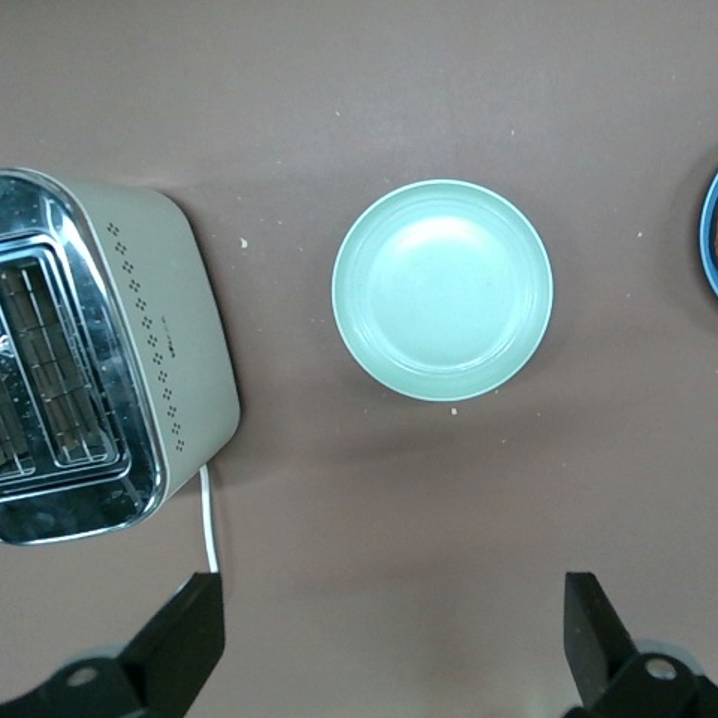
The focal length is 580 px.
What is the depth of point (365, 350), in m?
0.542
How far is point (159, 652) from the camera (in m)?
0.116
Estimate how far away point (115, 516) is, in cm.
40.2
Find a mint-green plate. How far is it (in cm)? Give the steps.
Location: (443, 287)
Edge pixels: (332, 290), (552, 290)
Size in the image = 552 - 332 = 220 px
Actual size: about 19.9 cm
Distance from the camera = focal length * actual size / size in the image = 580 * 19.9 / 220 = 52.5 cm
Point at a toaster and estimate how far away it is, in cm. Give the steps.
Location: (93, 392)
Edge pixels: (94, 183), (94, 533)
Size in the image = 533 - 183 = 350 px
Actual size: about 24.4 cm
Distance from the camera = focal length * actual size / size in the image = 580 * 24.4 / 350 = 40.4 cm
